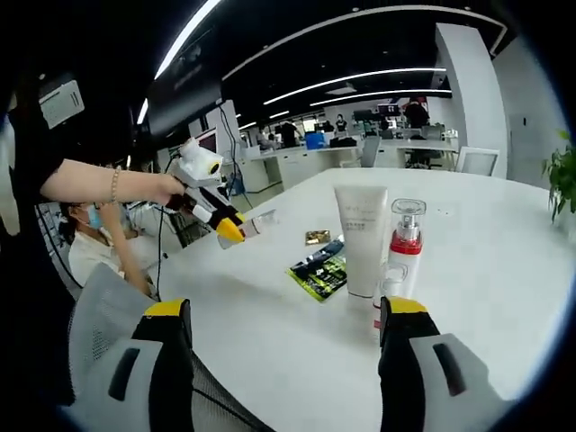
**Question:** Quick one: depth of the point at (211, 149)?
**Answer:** 72.3 centimeters

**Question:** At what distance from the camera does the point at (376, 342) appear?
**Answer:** 18.9 centimeters

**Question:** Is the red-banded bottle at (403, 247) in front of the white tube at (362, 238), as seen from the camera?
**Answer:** yes

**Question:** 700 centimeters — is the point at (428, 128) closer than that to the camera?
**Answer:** yes

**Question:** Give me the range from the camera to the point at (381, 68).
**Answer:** 317.9 centimeters

